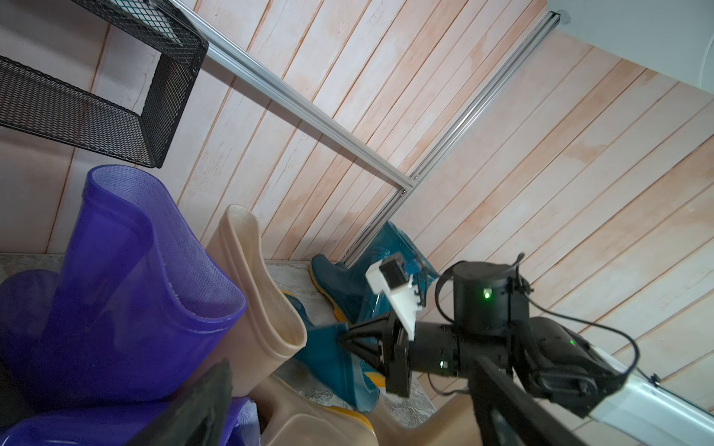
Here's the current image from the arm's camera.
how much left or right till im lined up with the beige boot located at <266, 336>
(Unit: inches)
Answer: left by 2.5 in
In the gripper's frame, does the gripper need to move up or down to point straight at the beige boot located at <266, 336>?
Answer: down
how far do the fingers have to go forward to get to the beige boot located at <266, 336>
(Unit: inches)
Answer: 2.8 in
